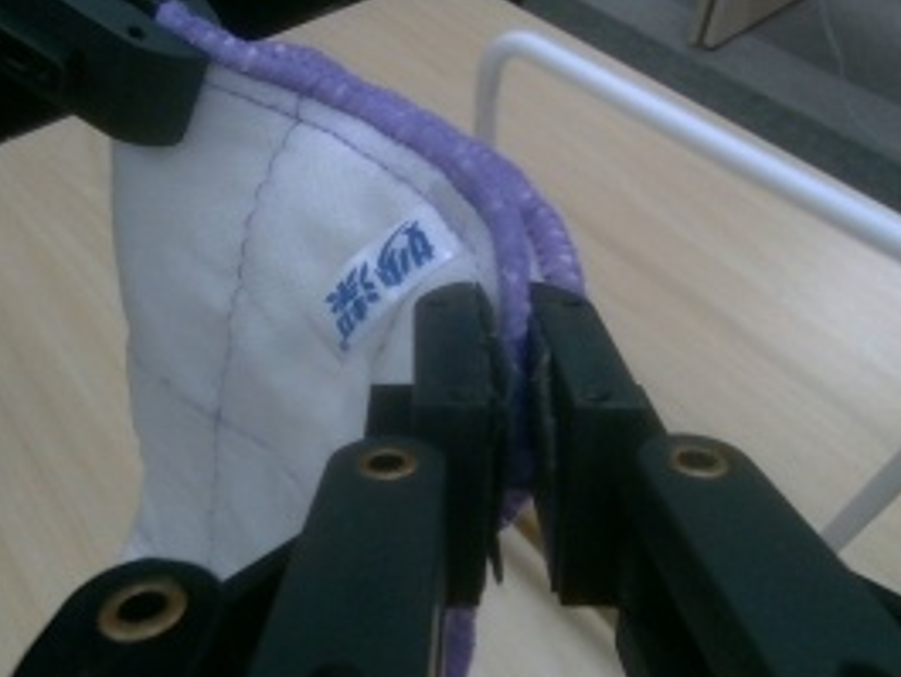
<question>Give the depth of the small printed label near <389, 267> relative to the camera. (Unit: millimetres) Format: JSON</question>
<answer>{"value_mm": 110}</answer>
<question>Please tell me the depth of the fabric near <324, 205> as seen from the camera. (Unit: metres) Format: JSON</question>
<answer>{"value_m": 0.117}</answer>
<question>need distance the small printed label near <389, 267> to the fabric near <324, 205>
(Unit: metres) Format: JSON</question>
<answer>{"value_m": 0.016}</answer>
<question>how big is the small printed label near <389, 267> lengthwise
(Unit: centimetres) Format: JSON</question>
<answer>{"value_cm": 2.4}</answer>
